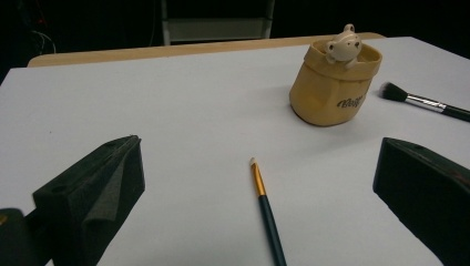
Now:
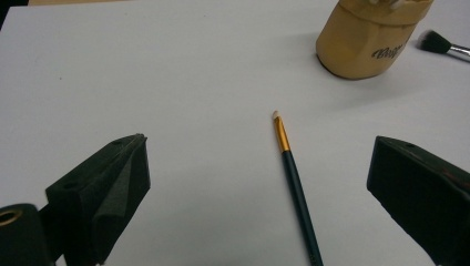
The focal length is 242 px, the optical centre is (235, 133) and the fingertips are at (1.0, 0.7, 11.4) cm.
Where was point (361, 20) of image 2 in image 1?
[324, 77]
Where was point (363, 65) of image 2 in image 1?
[330, 114]
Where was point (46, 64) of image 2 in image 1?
[37, 118]
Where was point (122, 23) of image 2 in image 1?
[113, 80]
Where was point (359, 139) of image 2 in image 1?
[333, 181]
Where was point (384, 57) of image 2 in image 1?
[348, 106]
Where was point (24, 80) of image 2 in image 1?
[15, 134]
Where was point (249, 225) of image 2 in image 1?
out of view
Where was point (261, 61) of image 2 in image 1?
[239, 111]
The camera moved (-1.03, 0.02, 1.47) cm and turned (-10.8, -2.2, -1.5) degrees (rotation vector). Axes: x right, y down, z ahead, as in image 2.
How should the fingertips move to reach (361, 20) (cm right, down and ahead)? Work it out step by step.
Same point in image 1: (324, 77)
Lens distortion: small, but the shift is too small to rely on once the turn is undone
Depth ≈ 20.9 cm
Right of the camera ≈ 11.1 cm
Down from the camera ≈ -9.9 cm
Offset = (right, down, depth) − fingertips = (11.1, -9.9, 20.9) − (1.0, 0.7, 11.4) = (10.1, -10.6, 9.5) cm
Would the fingertips close on that exact spot? no
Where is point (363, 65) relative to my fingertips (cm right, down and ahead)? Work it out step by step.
Same point in image 1: (330, 114)
Lens distortion: small
Without the rotation = (330, 114) rotated by (10.8, 2.2, 1.5) degrees = (345, 69)
Parallax in x = 345 − 363 = -18 px
Pixels from centre = 345 − 235 = 110 px
Depth = (focal length × move right − pixels from centre × move ahead) / parallax = (242 × (-1.03) − 110 × 1.47) / (-18) = (-249.26 − 161.7) / (-18) = -410.96 / (-18) = 22.8 cm
Right of the camera = (x − centre x) × depth / focal length = (363 − 235) × 22.8 / 242 = 12.1 cm
Down from the camera = (y − centre y) × depth / focal length = (65 − 133) × 22.8 / 242 = -6.4 cm
Offset = (right, down, depth) − fingertips = (12.1, -6.4, 22.8) − (1.0, 0.7, 11.4) = (11.1, -7.1, 11.4) cm
Would the fingertips close on that exact spot? no
